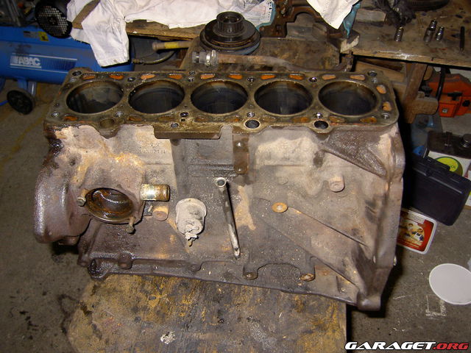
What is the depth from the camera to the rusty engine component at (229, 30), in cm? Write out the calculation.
Opposite edges: (199, 35), (260, 35)
True span parallel to the image plane ≈ 16.1 cm
Span in pixels = 260 − 199 = 61 px
Focal length ≈ 460 px
Depth = focal length × true span / span in pixels = 460 × 16.1 / 61 = 121.4 cm
